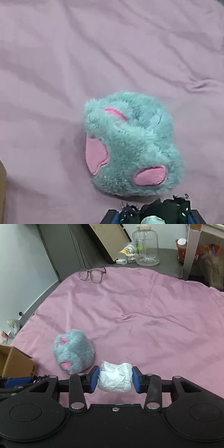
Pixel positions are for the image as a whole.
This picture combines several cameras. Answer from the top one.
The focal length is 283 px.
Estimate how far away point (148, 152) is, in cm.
20.8
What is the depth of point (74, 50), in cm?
31.5
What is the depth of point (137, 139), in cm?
20.8
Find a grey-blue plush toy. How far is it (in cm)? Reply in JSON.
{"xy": [133, 146], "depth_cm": 20.6}
